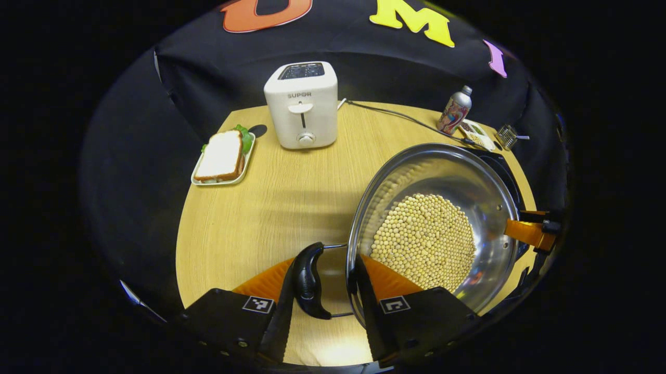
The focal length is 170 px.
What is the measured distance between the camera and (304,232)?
24.6cm

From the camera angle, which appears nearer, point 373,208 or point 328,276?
point 373,208

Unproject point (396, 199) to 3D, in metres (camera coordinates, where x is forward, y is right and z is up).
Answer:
(0.198, 0.081, -0.014)

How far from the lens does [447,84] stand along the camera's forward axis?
41.5 cm

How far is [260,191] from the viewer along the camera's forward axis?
28.2cm

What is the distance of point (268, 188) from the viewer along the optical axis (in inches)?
11.29

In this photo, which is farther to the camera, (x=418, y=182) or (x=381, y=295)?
(x=418, y=182)

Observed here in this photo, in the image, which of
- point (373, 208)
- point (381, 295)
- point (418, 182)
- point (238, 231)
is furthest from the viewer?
point (238, 231)

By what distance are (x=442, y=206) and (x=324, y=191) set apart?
19.3 centimetres

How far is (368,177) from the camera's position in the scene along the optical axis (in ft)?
0.998

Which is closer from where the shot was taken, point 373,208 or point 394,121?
point 373,208

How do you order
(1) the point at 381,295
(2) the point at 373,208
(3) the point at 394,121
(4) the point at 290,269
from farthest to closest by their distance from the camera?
(3) the point at 394,121, (2) the point at 373,208, (4) the point at 290,269, (1) the point at 381,295

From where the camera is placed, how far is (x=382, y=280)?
9.4cm

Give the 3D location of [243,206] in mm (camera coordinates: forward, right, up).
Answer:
(266, -157, -34)

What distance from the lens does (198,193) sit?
10.90 inches

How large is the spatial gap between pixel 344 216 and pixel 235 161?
9.09 inches

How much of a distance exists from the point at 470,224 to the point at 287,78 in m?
0.412

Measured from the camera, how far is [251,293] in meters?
0.074

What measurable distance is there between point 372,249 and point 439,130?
0.448 meters

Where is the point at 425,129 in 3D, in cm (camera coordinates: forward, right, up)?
(39.2, 27.0, 19.9)

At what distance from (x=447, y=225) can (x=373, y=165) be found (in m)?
0.189

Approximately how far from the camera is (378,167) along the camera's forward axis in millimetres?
316

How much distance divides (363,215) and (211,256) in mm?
272
